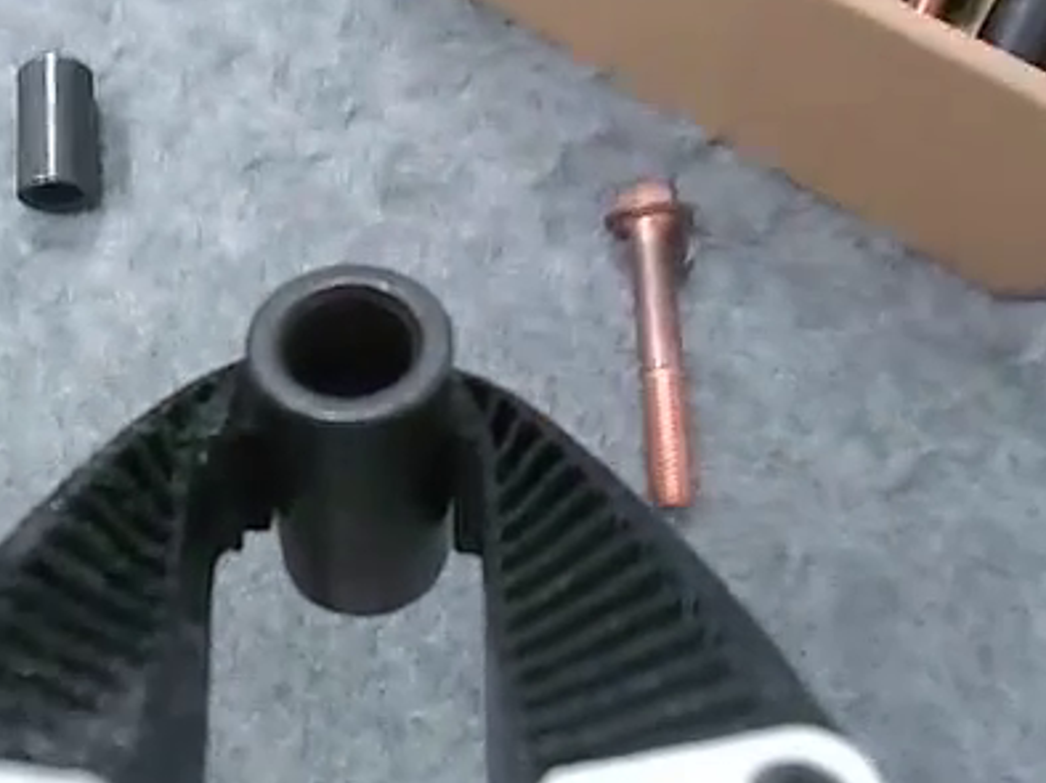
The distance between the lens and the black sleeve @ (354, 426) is 11.2 centimetres.
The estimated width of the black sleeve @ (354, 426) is 1.9 centimetres.
